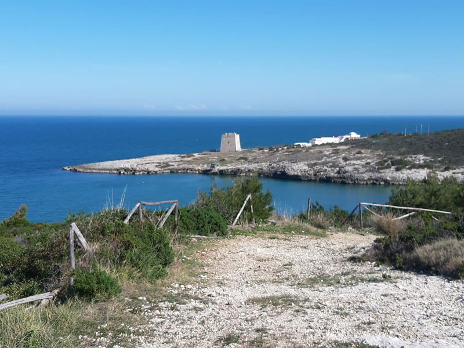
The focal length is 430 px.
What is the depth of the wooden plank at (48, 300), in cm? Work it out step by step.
Edges: (37, 308), (60, 288)
Real size ~ 43.9 cm
Apparent size = sqrt((60 - 37)**2 + (308 - 288)**2) = 30 px
Depth = focal length * real size / apparent size = 430 * 43.9 / 30 = 629.2 cm
